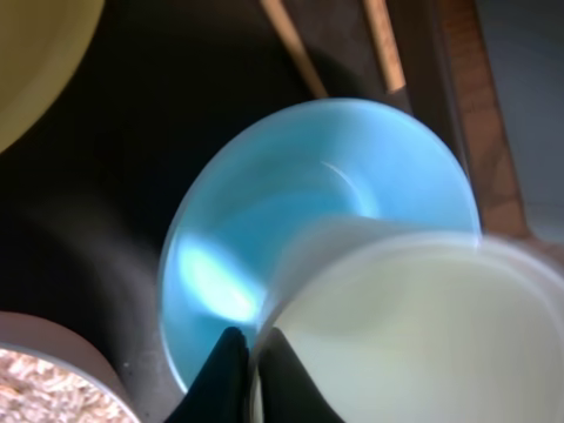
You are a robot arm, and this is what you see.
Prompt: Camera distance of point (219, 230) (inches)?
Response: Approx. 5.7 inches

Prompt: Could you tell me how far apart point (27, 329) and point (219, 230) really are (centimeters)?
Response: Approx. 7.5 centimeters

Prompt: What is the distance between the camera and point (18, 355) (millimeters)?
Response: Approx. 119 millimeters

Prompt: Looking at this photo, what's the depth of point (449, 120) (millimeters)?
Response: Approx. 197 millimeters

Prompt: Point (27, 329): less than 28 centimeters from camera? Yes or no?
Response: Yes

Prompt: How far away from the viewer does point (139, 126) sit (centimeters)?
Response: Approx. 13.8 centimeters

